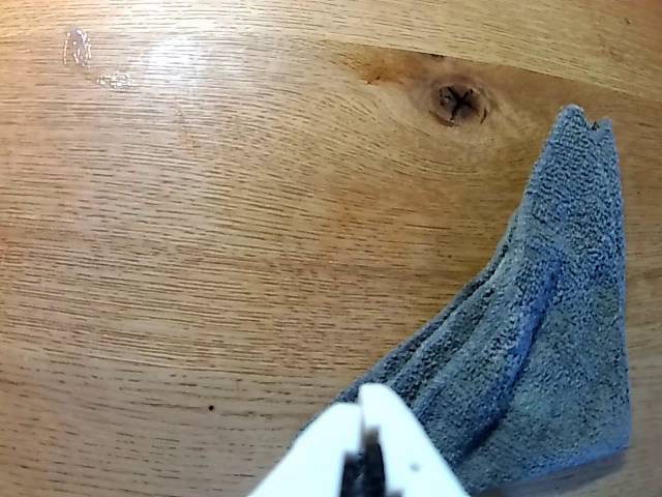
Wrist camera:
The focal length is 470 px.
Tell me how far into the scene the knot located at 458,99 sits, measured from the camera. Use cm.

14.1

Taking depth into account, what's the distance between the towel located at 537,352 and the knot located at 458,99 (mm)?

81

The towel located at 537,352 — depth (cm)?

11.7

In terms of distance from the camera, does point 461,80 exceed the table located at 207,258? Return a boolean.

true

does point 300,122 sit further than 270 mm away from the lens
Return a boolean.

false

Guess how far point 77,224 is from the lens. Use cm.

11.8

